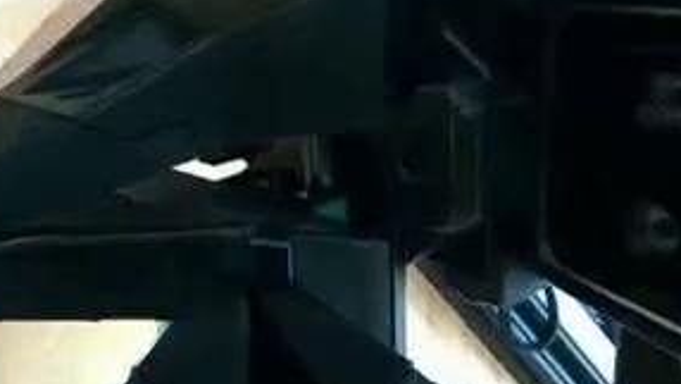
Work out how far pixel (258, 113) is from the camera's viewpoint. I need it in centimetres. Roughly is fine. About 11 centimetres
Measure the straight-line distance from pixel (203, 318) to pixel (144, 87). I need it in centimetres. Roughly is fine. About 3 centimetres
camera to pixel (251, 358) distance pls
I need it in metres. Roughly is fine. About 0.09 metres
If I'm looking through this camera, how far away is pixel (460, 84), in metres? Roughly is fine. About 0.13 metres
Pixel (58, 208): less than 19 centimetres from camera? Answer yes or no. Yes
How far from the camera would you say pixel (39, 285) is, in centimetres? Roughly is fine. About 11 centimetres
